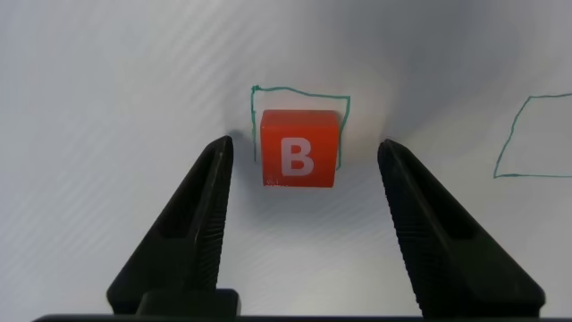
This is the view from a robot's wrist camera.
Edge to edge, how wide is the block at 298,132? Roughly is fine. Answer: 3cm
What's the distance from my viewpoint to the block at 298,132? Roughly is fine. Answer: 11cm
